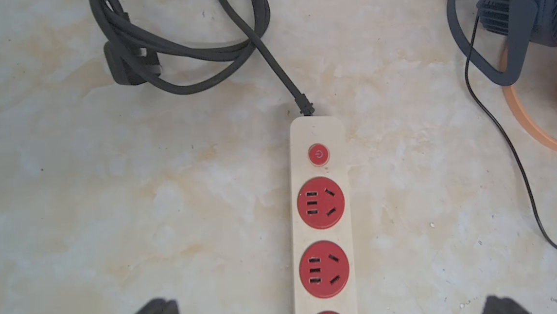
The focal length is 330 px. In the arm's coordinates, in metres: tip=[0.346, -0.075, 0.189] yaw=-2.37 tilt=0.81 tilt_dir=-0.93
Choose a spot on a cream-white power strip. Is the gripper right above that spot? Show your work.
Cream-white power strip: pixel (323, 252)
Where the gripper would land: (291, 266)
Error right in the image ≈ 0.022 m
Error up in the image ≈ 0.008 m
Image right, in the arm's axes = (cos(yaw), sin(yaw)) = (cos(-2.37), sin(-2.37)) = (-0.717, -0.697)
Image up, in the arm's axes = (-sin(yaw), cos(yaw)) = (0.697, -0.717)
Move = error right × image right + error up × image up = 0.022 × (-0.717, -0.697) + 0.008 × (0.697, -0.717) = (-0.010, -0.021) m
Target = tip + move = (0.346, -0.075) + (-0.010, -0.021) = (0.336, -0.096) m
Length of the move = √((-0.010)² + (-0.021)²) = 0.023 m
Lined up (within 0.02 m)? 0.023 ≥ 0.02, so no
